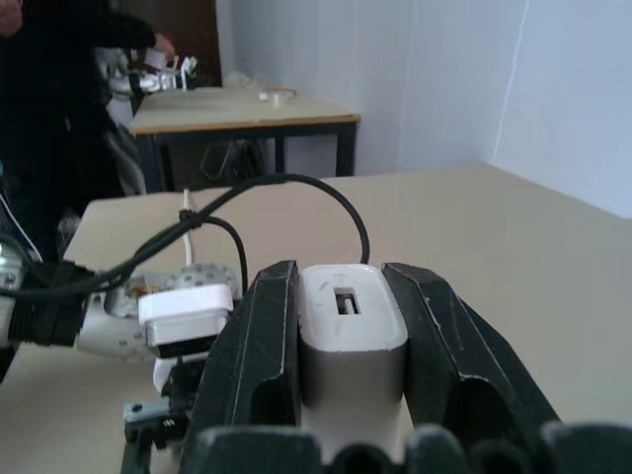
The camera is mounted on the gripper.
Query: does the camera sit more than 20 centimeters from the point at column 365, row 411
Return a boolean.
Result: False
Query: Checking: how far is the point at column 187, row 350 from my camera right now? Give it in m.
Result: 0.214 meters
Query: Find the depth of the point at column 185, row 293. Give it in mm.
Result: 204 millimeters
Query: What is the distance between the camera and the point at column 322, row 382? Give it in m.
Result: 0.076 meters
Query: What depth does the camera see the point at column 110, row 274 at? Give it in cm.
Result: 22.0 centimeters
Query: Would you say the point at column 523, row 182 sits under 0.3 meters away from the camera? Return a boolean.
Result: False
